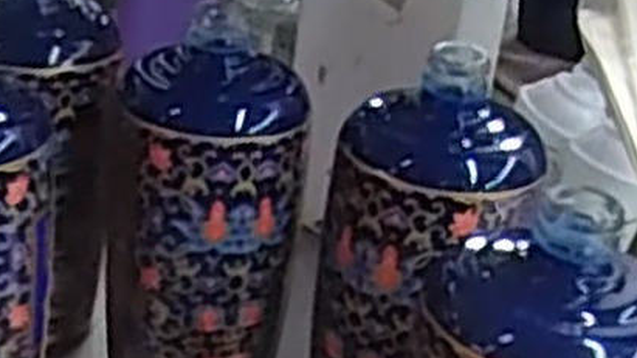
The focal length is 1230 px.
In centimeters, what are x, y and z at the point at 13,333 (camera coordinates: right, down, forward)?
(-12.0, 6.1, 47.4)

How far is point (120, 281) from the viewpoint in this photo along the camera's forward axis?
1.722 feet

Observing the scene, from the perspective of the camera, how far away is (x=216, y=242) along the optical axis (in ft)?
1.64

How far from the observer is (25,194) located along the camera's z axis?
454mm

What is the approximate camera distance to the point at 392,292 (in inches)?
19.06

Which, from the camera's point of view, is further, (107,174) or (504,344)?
(107,174)

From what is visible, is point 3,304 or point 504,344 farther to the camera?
point 3,304

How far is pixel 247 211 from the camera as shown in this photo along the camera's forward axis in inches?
19.65

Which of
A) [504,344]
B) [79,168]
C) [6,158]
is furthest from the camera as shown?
[79,168]

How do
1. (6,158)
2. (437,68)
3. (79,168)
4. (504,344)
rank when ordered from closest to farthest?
(504,344), (6,158), (437,68), (79,168)

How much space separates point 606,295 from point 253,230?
0.554 ft

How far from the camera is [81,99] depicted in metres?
0.54

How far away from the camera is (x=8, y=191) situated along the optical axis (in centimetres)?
44.5

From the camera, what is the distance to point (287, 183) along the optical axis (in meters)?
0.51

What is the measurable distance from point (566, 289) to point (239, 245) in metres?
0.16

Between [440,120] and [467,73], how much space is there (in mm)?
21

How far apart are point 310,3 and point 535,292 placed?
34.0 cm

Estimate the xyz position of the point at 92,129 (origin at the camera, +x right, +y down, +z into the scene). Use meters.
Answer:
(-0.101, -0.022, 0.546)

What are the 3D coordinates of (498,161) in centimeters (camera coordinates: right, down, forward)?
(7.0, -0.7, 48.9)

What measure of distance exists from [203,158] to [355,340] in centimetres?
9.7

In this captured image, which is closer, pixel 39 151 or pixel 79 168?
pixel 39 151

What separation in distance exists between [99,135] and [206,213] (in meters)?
0.08

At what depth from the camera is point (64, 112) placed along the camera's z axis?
536mm
